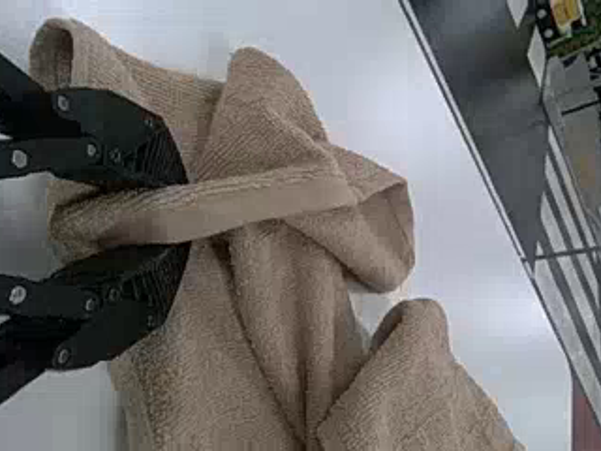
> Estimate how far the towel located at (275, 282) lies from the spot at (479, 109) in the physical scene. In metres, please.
3.63 m.
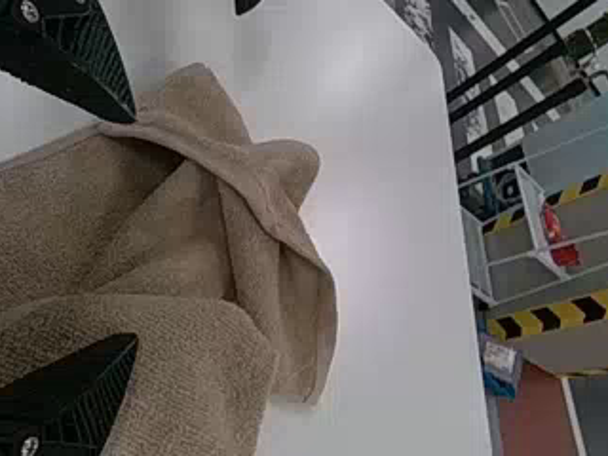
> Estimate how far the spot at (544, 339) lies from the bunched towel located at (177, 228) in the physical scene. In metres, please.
2.34 m.
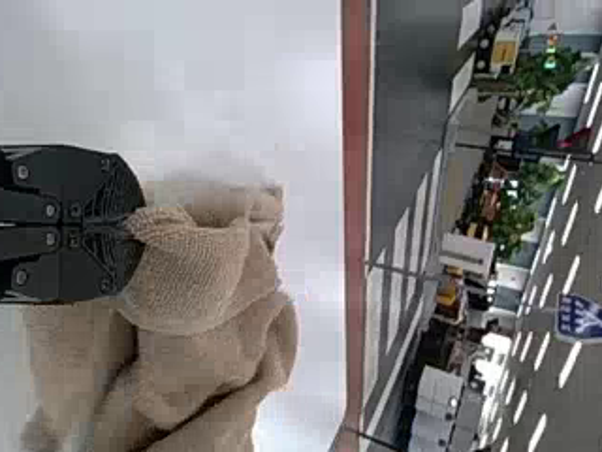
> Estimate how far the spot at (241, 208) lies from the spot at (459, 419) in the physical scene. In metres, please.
9.15 m.
